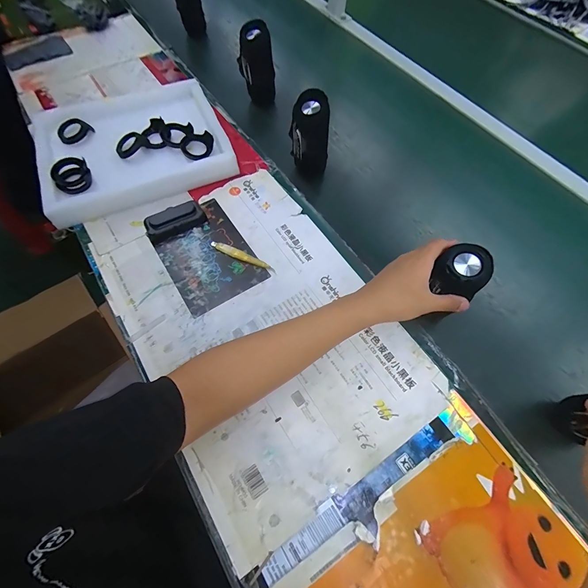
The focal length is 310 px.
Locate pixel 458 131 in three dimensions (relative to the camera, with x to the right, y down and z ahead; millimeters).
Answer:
(404, -397, 760)

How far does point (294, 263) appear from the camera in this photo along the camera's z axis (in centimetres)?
54.7

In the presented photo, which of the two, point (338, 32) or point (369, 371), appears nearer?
point (369, 371)

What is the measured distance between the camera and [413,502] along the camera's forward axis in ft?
1.291

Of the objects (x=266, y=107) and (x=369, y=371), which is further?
(x=266, y=107)

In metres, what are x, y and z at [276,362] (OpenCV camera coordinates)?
(-0.021, 0.083, 0.375)

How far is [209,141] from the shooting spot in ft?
2.067

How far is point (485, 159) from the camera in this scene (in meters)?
0.756

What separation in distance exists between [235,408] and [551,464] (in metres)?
0.449

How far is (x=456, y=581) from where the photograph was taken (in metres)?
0.362

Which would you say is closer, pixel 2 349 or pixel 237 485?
pixel 237 485

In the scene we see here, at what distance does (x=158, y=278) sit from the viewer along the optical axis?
529 millimetres

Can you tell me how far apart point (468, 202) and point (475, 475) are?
0.663m

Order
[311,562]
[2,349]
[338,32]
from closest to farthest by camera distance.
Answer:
1. [311,562]
2. [2,349]
3. [338,32]

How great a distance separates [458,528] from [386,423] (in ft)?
0.458

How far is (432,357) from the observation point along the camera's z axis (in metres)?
0.478

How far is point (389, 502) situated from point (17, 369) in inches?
41.36

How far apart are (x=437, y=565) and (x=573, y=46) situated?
1503 mm

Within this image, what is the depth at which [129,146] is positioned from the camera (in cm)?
62.1

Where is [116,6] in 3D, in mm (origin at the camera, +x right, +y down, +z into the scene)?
(-559, -905, 977)

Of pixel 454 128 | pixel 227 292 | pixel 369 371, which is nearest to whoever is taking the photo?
pixel 369 371

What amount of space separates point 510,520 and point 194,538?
15.16 inches

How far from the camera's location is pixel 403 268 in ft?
1.293
